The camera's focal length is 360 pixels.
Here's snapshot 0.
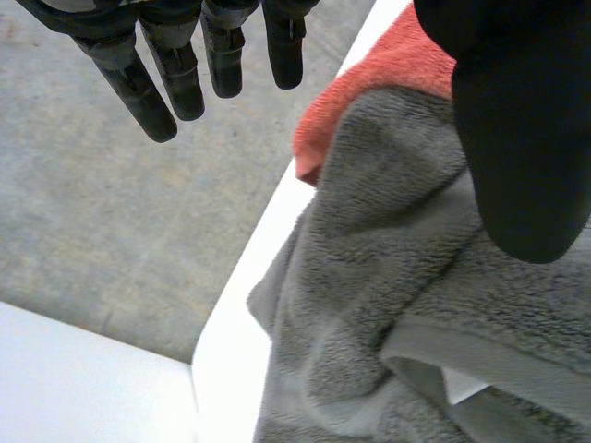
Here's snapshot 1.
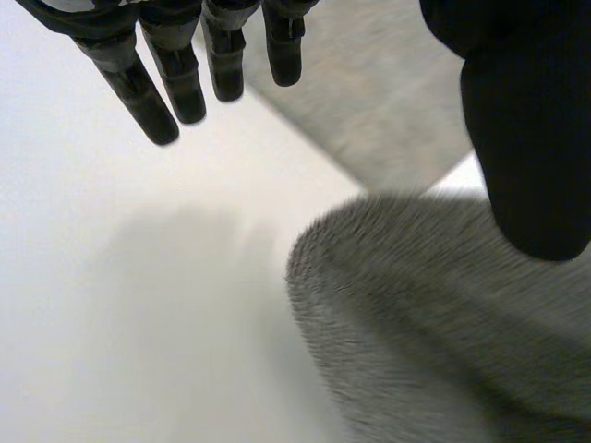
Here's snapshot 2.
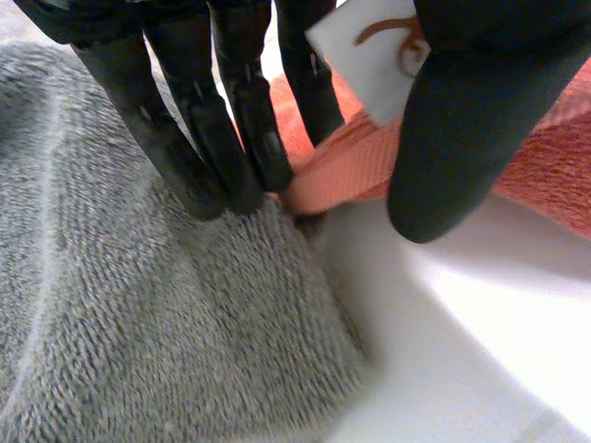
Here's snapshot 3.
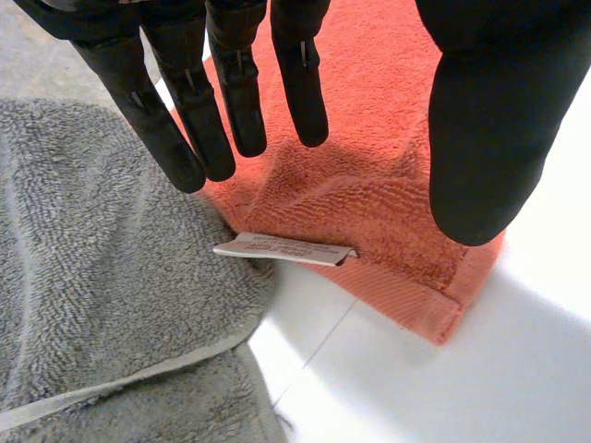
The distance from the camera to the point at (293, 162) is 18 centimeters.
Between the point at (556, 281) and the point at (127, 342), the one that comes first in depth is the point at (556, 281).
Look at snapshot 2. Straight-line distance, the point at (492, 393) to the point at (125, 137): 17 centimeters.
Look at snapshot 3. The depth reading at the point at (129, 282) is 18 centimeters.
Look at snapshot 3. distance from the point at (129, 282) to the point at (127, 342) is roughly 3 centimeters
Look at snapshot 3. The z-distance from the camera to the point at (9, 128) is 18 centimeters.
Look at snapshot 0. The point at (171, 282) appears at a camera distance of 55 centimeters.
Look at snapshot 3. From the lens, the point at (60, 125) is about 19 centimeters away.
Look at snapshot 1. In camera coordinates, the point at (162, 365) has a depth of 31 centimeters.
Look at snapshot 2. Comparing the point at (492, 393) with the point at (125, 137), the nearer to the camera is the point at (492, 393).
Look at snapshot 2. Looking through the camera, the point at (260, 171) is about 13 centimeters away.
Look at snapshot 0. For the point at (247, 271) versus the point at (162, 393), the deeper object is the point at (247, 271).
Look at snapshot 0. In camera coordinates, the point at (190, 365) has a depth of 56 centimeters.
